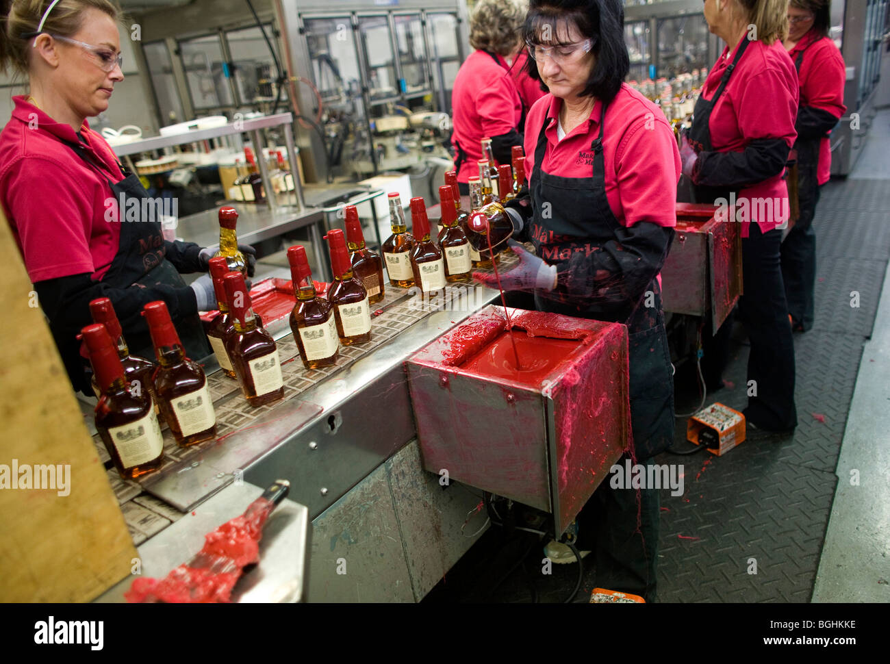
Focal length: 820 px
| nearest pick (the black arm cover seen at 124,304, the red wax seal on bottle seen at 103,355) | red wax seal on bottle |
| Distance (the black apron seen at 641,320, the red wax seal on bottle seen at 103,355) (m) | 1.2 |
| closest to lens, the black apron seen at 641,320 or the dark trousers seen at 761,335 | black apron |
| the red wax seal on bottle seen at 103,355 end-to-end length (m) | 0.1 |
